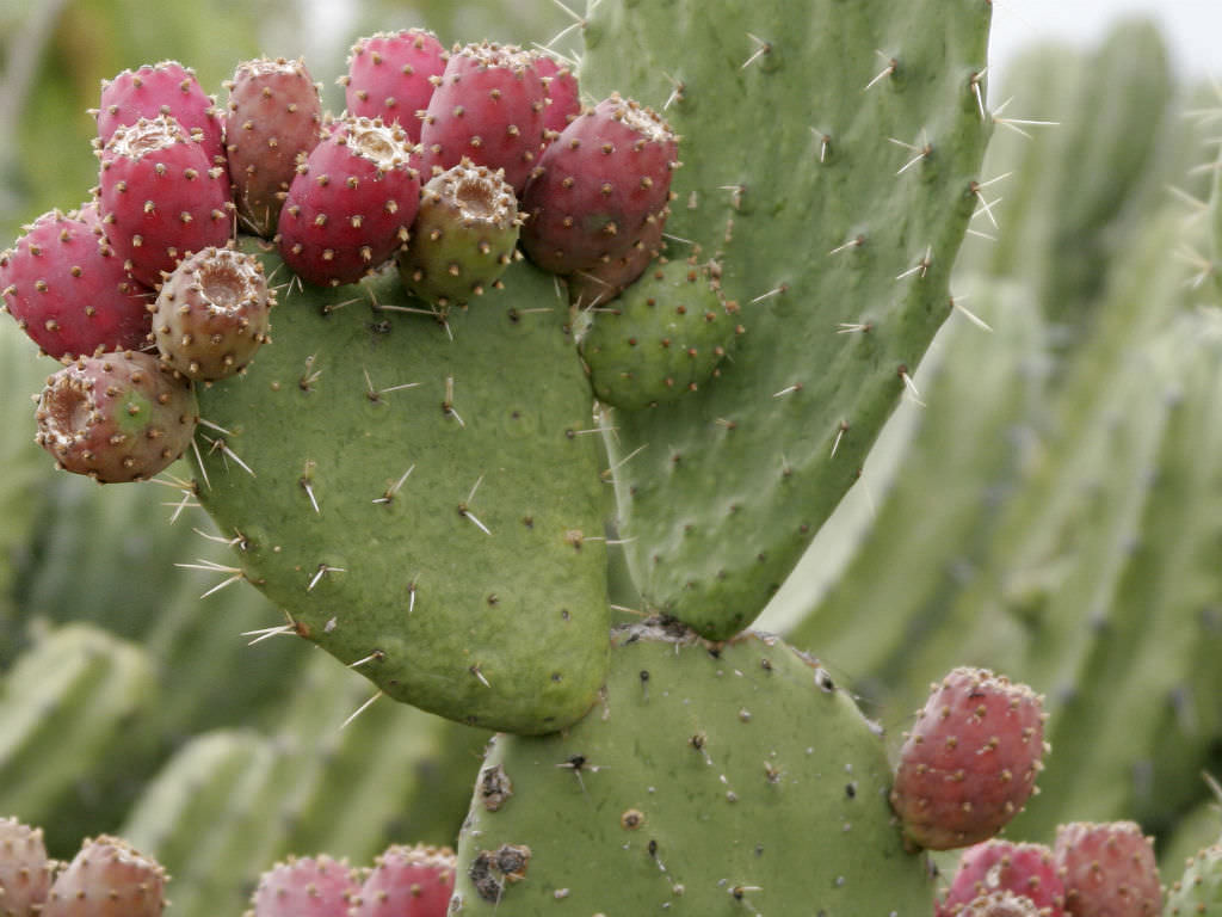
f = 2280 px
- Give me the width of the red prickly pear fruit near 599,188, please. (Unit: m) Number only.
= 0.043
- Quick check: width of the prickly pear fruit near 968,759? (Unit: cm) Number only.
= 4.9
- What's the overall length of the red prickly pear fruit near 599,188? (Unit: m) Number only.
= 0.065
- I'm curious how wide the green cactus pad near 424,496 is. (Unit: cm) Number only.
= 12.7
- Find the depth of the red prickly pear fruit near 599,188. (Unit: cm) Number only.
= 77.4
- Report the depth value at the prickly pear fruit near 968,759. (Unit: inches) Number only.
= 32.3
